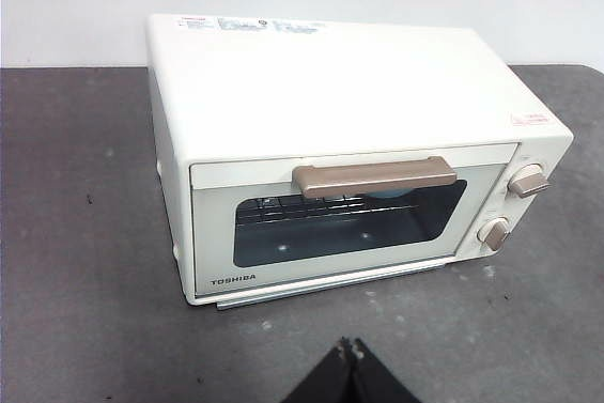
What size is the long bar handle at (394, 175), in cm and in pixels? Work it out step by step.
Actual size ≈ 13.8 cm
Edges: (292, 183), (454, 171)
Size in the image = √((454 − 292)² + (183 − 171)²) = 162 px
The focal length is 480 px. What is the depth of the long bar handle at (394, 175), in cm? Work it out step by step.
Depth = focal length × actual size ÷ size in the image = 480 × 13.8 ÷ 162 = 40.9 cm
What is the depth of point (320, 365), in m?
0.112
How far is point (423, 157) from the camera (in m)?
0.414
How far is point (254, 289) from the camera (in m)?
0.481
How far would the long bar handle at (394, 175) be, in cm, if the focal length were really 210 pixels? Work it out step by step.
Depth = focal length × actual size ÷ size in the image = 210 × 13.8 ÷ 162 = 17.9 cm
